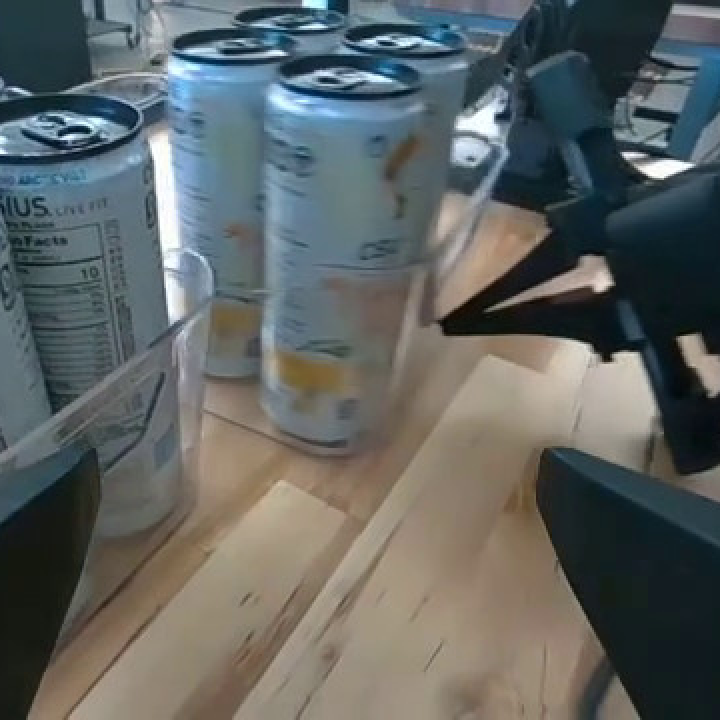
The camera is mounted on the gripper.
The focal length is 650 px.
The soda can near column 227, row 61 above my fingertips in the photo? yes
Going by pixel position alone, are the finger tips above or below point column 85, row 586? above
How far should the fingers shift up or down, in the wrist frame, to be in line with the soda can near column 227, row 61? 7.9cm up
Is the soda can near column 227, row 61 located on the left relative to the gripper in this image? yes
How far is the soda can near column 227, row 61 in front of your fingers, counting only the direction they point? 16.0cm
